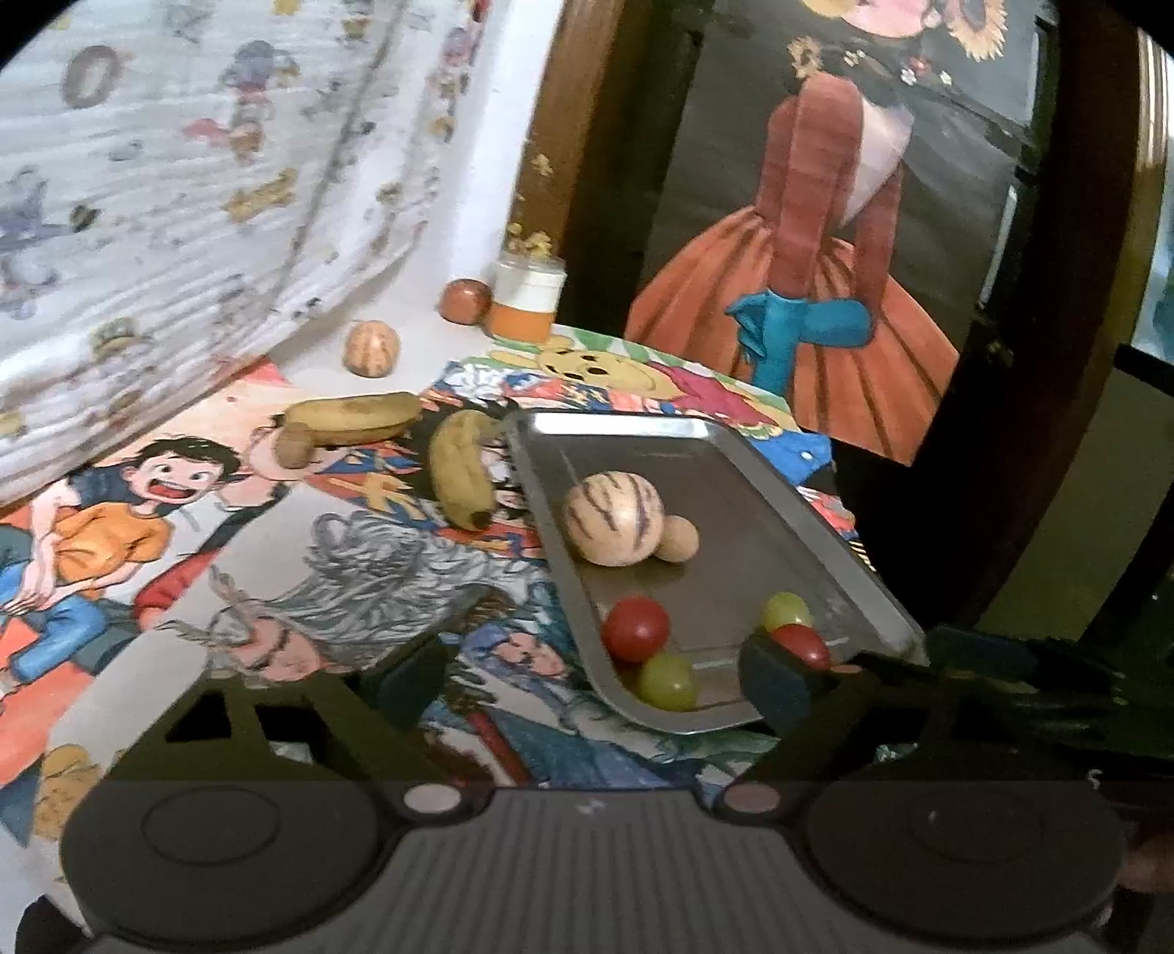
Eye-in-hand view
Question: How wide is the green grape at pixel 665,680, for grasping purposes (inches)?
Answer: 0.9 inches

